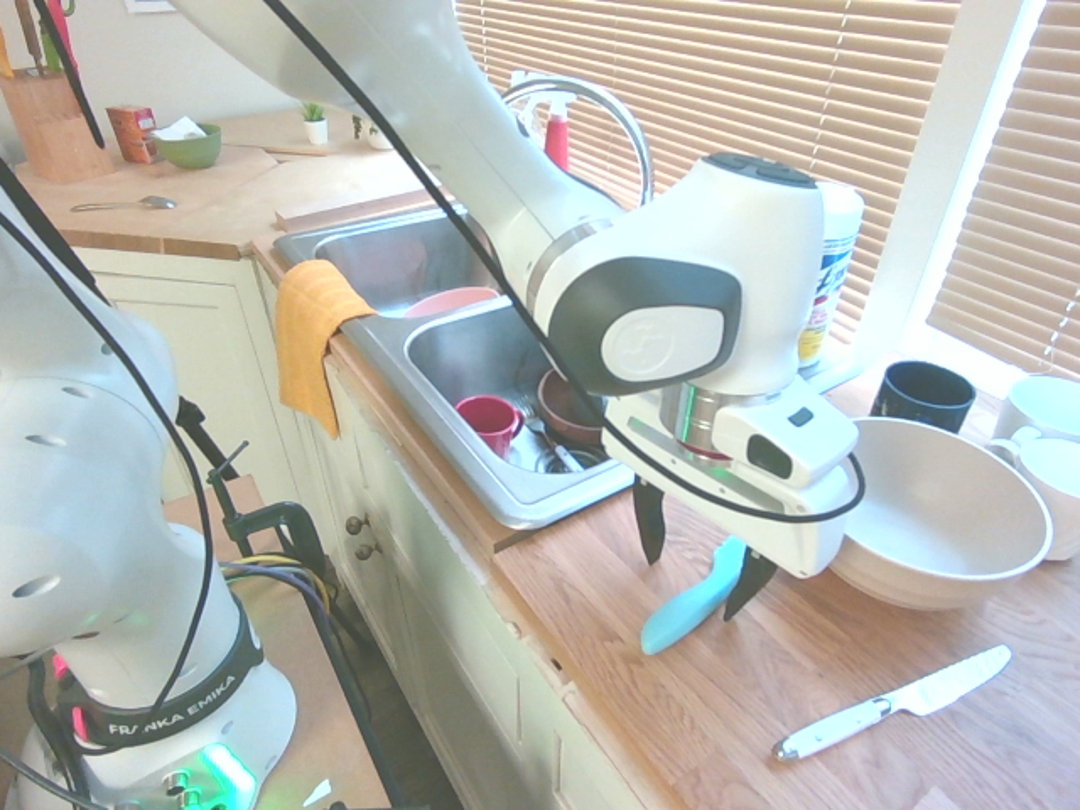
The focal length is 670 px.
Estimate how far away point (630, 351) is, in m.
0.359
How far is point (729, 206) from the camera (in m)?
0.355
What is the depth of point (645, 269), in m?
0.346
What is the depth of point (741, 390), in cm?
41.1
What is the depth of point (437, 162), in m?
0.398
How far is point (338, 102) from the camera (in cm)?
30.1
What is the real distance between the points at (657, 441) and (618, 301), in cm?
19.2
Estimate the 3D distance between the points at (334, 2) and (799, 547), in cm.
39.2
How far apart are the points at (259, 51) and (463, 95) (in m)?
0.137
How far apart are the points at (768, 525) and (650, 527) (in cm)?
13.1
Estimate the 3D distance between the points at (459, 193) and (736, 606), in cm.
36.5
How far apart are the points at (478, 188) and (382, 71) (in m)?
0.131
